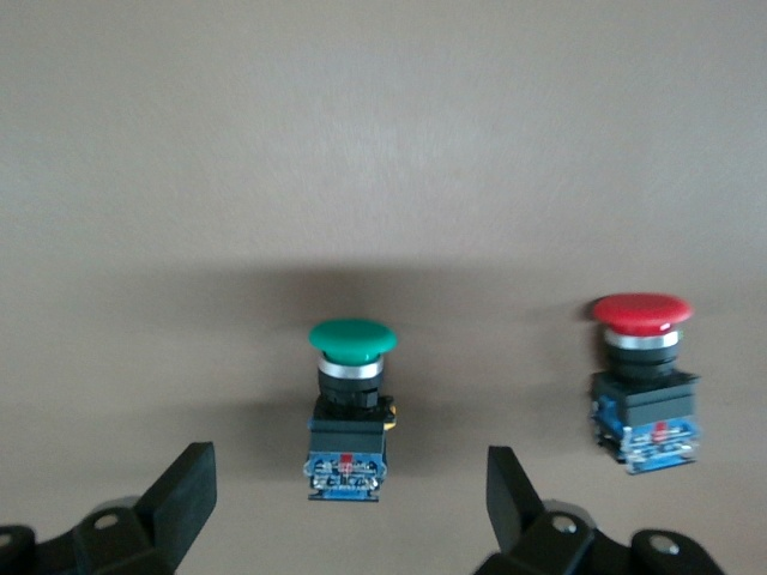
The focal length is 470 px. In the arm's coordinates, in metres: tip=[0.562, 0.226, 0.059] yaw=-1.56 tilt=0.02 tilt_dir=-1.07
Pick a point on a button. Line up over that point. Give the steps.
Button: at (350, 409)
Going straight down, the gripper lands at: (359, 415)
Offset right in the image ≈ -0.004 m
Offset up in the image ≈ 0.001 m
Image right, in the arm's axes = (cos(yaw), sin(yaw)) = (cos(-1.56), sin(-1.56)) = (0.011, -1.000)
Image up, in the arm's axes = (-sin(yaw), cos(yaw)) = (1.000, 0.011)
Move = offset right * image right + offset up * image up = -0.004 * (0.011, -1.000) + 0.001 * (1.000, 0.011) = (0.001, 0.004) m
Goal = tip + move = (0.562, 0.226) + (0.001, 0.004) = (0.563, 0.230) m
Length of the move = sqrt(0.001^2 + 0.004^2) = 0.004 m
Already lined up (within 0.02 m)? 0.004 < 0.02, so yes
